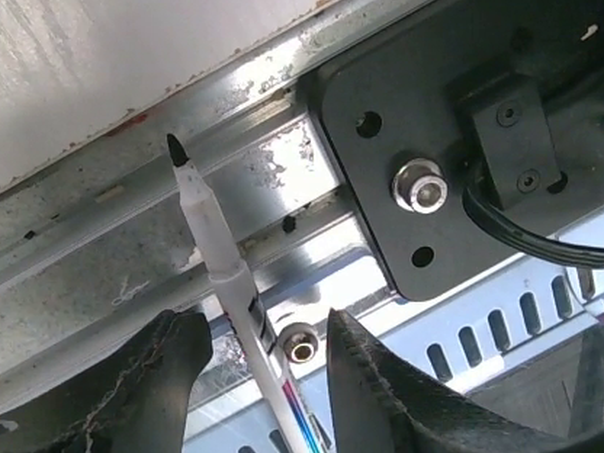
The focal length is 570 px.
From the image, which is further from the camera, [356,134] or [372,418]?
[356,134]

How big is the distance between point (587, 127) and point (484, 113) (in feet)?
0.111

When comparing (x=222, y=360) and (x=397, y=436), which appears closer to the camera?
(x=397, y=436)

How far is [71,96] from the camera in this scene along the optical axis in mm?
118

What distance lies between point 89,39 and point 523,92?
3.75 inches

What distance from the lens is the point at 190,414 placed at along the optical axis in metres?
0.162

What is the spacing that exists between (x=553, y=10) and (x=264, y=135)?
71 mm

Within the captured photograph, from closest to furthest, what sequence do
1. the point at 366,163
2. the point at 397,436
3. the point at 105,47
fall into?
1. the point at 397,436
2. the point at 105,47
3. the point at 366,163

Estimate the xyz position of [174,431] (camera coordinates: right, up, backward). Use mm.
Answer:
(-27, -43, -116)

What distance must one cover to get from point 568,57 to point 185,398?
4.77 inches

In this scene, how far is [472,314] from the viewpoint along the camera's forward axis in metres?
0.175

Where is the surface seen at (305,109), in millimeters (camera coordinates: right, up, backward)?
(1, 28, -138)

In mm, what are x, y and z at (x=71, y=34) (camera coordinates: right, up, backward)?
(-47, 39, -113)

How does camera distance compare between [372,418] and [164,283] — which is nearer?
[372,418]

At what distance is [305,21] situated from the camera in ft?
0.421

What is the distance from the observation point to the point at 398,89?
132 millimetres

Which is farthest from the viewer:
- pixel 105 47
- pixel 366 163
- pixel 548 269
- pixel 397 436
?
pixel 548 269

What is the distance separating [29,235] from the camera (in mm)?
131

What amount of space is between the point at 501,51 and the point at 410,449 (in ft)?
0.333

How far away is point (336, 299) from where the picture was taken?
0.160 meters

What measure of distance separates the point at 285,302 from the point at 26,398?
0.075 metres

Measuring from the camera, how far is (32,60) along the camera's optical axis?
0.113m

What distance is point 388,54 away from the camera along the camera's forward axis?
12.8cm
